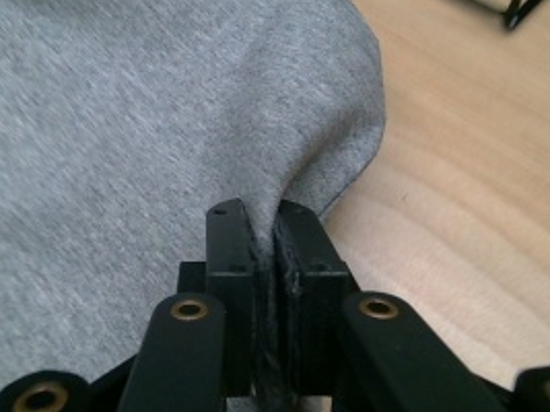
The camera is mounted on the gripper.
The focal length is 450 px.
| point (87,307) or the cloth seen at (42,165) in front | Point (87,307) |
